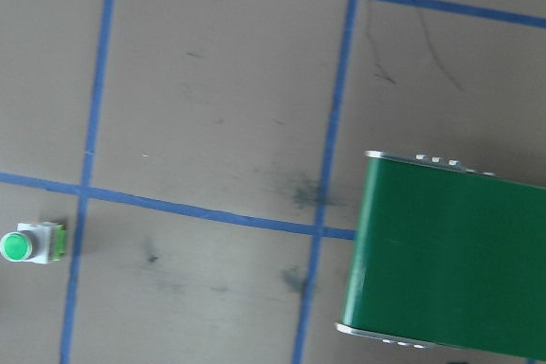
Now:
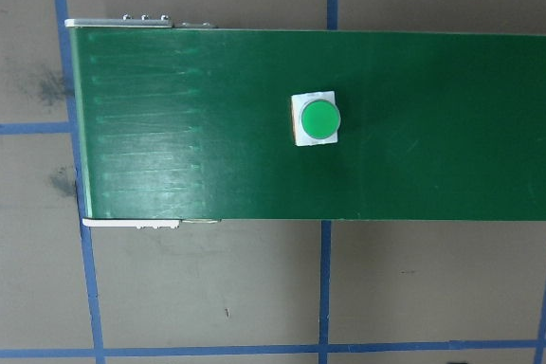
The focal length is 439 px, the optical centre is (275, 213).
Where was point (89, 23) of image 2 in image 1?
[393, 157]
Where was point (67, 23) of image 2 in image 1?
[371, 153]
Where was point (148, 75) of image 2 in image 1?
[433, 208]
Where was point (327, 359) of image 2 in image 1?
out of view
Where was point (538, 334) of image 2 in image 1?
out of view
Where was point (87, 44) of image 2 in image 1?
[387, 174]
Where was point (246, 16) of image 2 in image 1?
[494, 161]
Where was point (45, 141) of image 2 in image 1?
[286, 239]
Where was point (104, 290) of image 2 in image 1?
out of view
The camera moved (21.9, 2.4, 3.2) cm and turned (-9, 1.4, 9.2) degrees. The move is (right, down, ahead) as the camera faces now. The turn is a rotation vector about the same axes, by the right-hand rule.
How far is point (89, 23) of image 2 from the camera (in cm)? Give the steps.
Match in image 1: (393, 157)
Lens distortion: small
With the camera's turn undone = (393, 157) rotated by (9, -1.4, -9.2) degrees = (369, 68)
Disparity in x = 369 - 89 = 280 px
Pixels from centre = 369 - 275 = 94 px
Depth = (focal length × move right - pixels from centre × move ahead) / disparity = (439 × 21.9 - 94 × 3.2) / 280 = (9614.1 - 300.8) / 280 = 9313.3 / 280 = 33.3 cm
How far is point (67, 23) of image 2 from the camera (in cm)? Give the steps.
Match in image 1: (371, 153)
Lens distortion: small
With the camera's turn undone = (371, 153) rotated by (9, -1.4, -9.2) degrees = (346, 67)
Disparity in x = 346 - 67 = 279 px
Pixels from centre = 346 - 275 = 71 px
Depth = (focal length × move right - pixels from centre × move ahead) / disparity = (439 × 21.9 - 71 × 3.2) / 279 = (9614.1 - 227.2) / 279 = 9386.9 / 279 = 33.6 cm
